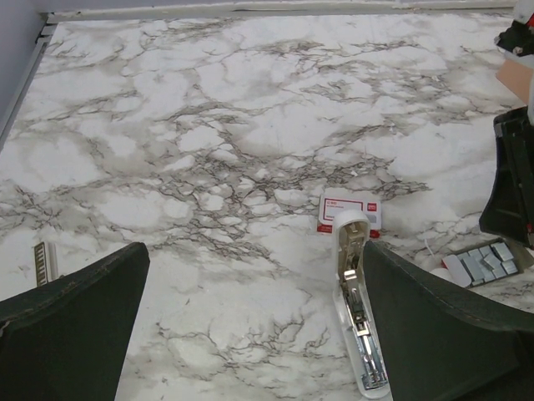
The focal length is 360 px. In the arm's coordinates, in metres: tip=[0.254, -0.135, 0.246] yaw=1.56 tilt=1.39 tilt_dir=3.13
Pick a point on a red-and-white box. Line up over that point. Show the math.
Red-and-white box: pixel (335, 202)
Where the gripper would land: (267, 342)
Offset right in the image ≈ 0.077 m
Offset up in the image ≈ 0.144 m
Image right, in the arm's axes = (cos(yaw), sin(yaw)) = (cos(1.56), sin(1.56)) = (0.011, 1.000)
Image up, in the arm's axes = (-sin(yaw), cos(yaw)) = (-1.000, 0.011)
Move = offset right × image right + offset up × image up = 0.077 × (0.011, 1.000) + 0.144 × (-1.000, 0.011) = (-0.143, 0.079) m
New position = tip + move = (0.254, -0.135) + (-0.143, 0.079) = (0.111, -0.056) m
Length of the move = √((-0.143)² + 0.079²) = 0.163 m
Lined up before moving (within 0.02 m)? 0.163 ≥ 0.02, so no
